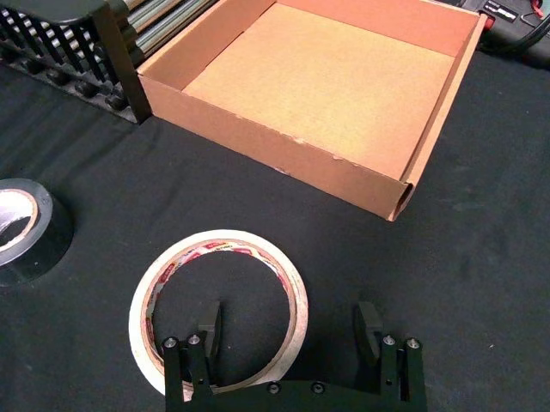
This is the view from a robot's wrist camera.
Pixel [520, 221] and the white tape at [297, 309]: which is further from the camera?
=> Pixel [520, 221] is deeper.
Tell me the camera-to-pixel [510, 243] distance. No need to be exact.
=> 21 cm.
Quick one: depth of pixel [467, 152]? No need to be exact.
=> Looks like 24 cm.
